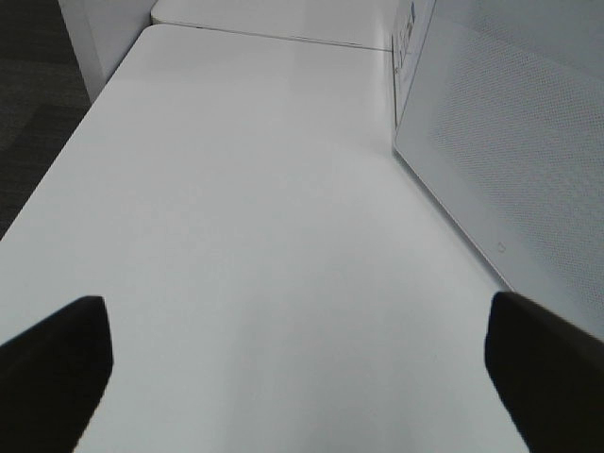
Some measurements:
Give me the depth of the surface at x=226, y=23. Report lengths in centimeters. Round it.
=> Maybe 71 cm.
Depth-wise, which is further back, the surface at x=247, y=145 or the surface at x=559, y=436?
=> The surface at x=247, y=145 is the more distant one.
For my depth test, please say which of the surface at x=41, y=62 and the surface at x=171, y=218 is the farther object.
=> The surface at x=41, y=62 is further away.
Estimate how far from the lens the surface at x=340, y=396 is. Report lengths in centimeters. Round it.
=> It's roughly 35 cm from the lens.
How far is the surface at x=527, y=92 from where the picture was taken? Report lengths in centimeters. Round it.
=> The surface at x=527, y=92 sits about 34 cm away.
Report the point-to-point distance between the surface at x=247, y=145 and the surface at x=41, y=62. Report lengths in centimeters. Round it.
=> About 165 cm apart.
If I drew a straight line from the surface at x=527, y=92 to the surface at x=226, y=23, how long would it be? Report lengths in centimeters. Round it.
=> roughly 51 cm
